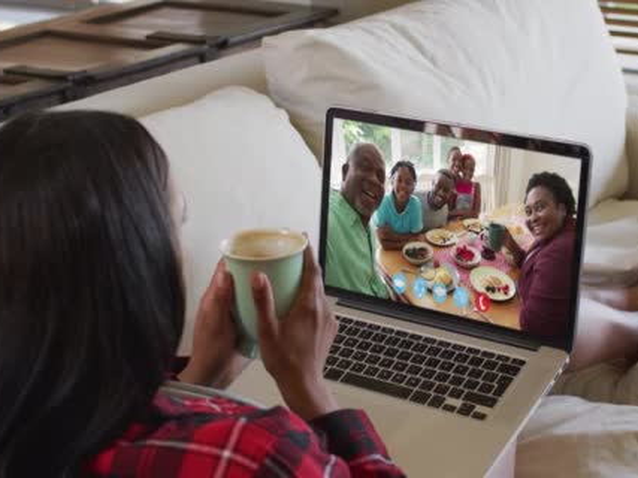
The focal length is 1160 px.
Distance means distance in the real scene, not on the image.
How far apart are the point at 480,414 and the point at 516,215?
9.2 inches

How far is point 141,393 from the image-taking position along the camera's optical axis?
0.84m

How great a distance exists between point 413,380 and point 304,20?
4.22 feet

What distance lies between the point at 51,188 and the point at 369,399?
541mm

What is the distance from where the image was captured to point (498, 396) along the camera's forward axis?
1.22 m

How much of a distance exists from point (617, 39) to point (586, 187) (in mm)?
2127

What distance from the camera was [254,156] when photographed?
156cm

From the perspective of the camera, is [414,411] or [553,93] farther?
[553,93]

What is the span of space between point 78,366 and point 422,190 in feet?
1.99

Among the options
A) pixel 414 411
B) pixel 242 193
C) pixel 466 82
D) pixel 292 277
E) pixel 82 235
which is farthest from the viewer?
pixel 466 82

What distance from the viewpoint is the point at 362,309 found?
1.40 meters

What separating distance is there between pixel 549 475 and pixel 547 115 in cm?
88

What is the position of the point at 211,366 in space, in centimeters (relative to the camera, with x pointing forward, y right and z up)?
(106, -10, -12)

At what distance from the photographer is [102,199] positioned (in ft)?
2.65

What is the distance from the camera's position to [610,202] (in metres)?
2.22

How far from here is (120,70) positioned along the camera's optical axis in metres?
1.96

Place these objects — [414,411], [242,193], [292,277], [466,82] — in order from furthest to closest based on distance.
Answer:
[466,82] → [242,193] → [414,411] → [292,277]

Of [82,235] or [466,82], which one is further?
[466,82]

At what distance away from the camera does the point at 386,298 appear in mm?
1381

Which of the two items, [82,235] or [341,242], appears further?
[341,242]

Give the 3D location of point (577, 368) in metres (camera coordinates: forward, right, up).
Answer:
(1.55, 0.35, -0.17)

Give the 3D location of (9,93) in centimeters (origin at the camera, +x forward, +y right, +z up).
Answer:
(177, -47, 22)

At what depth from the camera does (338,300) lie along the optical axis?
1.41 metres
